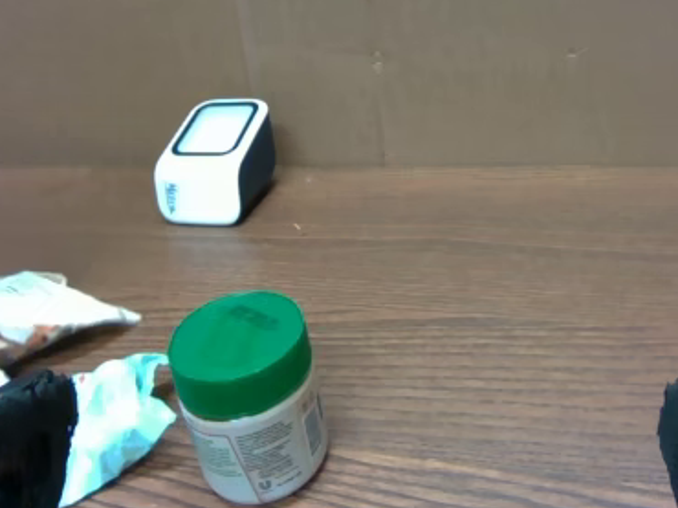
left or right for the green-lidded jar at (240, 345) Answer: left
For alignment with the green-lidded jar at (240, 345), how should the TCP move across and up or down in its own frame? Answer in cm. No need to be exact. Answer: left 7, down 11
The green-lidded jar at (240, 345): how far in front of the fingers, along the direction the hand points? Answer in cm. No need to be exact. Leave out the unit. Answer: 15
